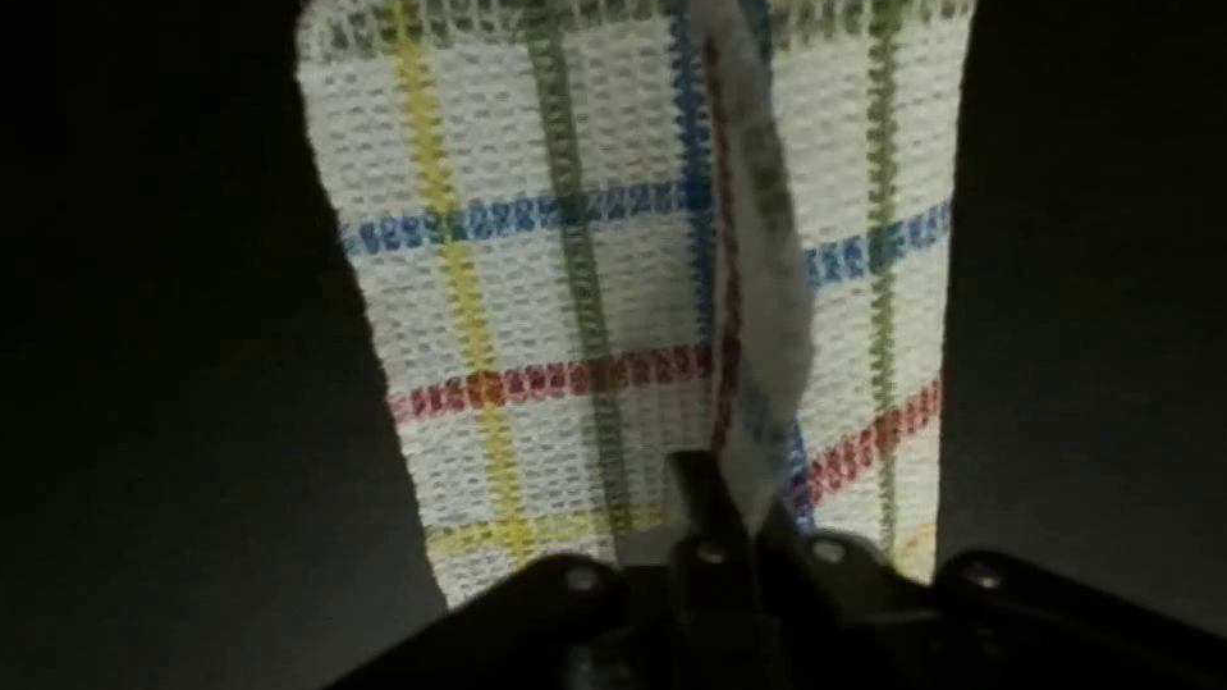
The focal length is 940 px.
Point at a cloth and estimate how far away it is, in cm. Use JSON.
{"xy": [635, 151], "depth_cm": 21.0}
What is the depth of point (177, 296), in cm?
22.7
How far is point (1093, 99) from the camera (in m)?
0.206
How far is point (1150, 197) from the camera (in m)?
0.216
